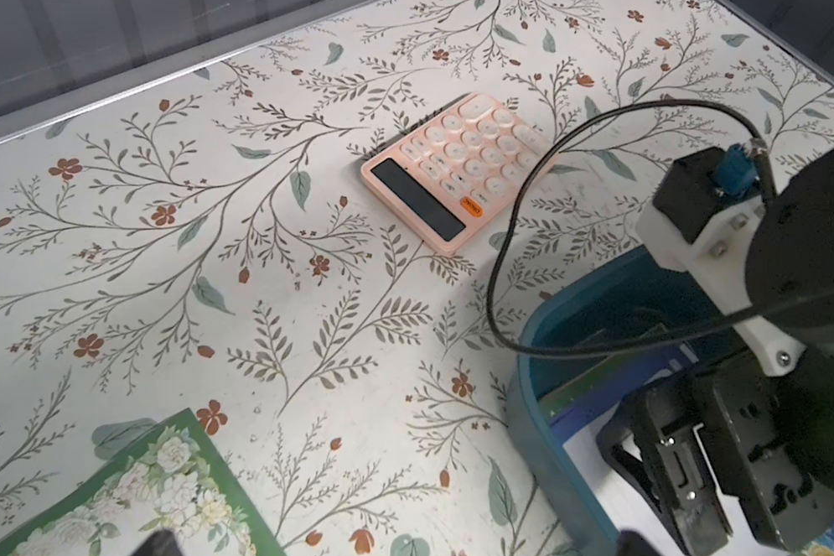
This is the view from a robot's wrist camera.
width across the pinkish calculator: 8.8 cm.
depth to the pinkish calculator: 39.5 cm.
